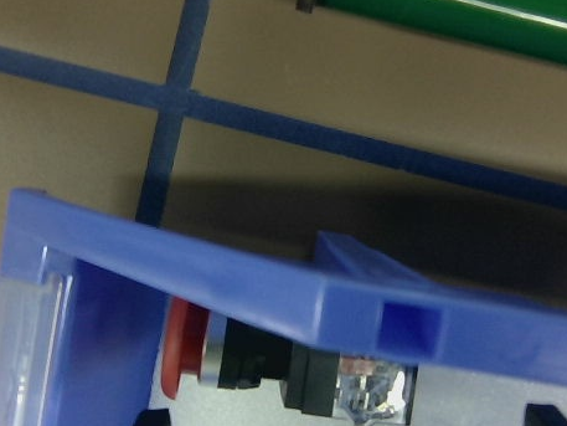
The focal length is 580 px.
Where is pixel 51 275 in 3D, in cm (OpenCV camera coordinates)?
(-6.6, 1.8, 16.5)

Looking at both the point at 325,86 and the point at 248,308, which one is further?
the point at 325,86

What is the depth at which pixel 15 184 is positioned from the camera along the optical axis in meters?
0.230

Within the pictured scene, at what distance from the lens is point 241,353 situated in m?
0.180

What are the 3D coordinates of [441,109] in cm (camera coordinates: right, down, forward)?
(6.4, -4.2, 23.2)

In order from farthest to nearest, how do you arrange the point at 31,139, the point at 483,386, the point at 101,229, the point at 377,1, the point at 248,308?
the point at 31,139
the point at 483,386
the point at 377,1
the point at 101,229
the point at 248,308

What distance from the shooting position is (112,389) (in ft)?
0.629

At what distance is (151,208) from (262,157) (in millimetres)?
49

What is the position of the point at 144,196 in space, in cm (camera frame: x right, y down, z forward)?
(-5.5, -0.6, 23.1)

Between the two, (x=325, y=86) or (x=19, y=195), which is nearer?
(x=19, y=195)

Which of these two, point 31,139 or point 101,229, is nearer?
point 101,229

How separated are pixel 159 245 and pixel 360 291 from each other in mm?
51

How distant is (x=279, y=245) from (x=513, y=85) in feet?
0.378

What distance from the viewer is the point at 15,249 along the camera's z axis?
0.572 ft

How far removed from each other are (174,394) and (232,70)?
12.5 centimetres

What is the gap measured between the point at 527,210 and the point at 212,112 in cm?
13.4

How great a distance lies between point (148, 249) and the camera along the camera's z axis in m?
0.130

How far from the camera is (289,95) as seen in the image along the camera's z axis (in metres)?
0.231

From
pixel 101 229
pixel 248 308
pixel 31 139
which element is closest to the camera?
pixel 248 308

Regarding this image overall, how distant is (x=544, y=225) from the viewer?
0.769 ft

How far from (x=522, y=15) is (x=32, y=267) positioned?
15.8 cm

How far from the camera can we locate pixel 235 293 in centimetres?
10.9

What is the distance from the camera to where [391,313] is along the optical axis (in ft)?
0.318
